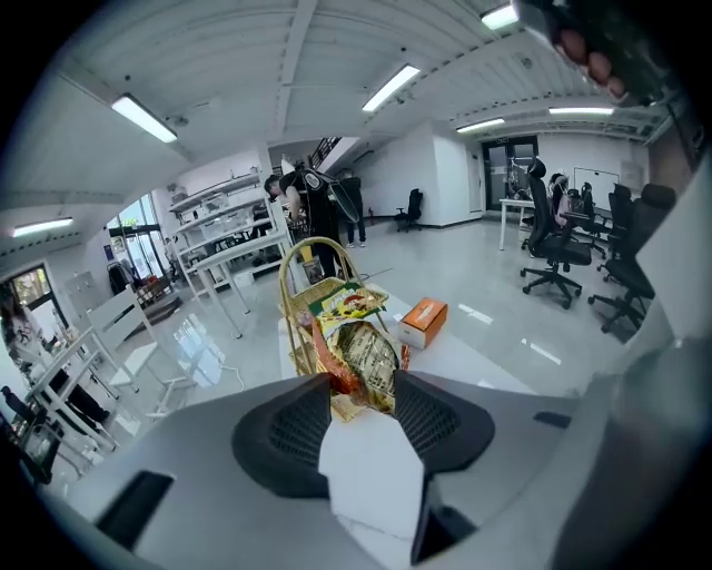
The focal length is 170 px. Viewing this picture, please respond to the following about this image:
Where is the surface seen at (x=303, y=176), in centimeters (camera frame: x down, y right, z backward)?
(-99.7, -49.8, -127.5)

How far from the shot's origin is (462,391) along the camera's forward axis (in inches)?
2.46

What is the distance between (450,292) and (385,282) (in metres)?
0.705

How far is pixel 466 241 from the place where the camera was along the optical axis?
9.033 feet

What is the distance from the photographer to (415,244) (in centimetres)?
306.5

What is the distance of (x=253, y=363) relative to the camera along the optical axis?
104.6 centimetres

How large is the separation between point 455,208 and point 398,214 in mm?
1590

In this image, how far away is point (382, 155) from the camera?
14.099 feet

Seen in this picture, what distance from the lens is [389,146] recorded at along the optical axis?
153.96 inches

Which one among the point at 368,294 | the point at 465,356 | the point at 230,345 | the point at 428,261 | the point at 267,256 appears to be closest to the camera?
the point at 368,294

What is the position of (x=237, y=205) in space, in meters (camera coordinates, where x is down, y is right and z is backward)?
(-1.472, -2.142, -2.376)

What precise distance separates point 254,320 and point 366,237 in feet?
11.399

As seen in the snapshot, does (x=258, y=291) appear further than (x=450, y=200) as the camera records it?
No

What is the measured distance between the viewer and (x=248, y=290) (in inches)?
98.00

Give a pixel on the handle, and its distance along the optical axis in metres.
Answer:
[283,286], 0.258 metres

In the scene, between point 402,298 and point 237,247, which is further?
point 402,298

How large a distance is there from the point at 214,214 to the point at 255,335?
8.206 ft

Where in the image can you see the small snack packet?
[362,359]

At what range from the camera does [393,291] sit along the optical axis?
1.668 meters
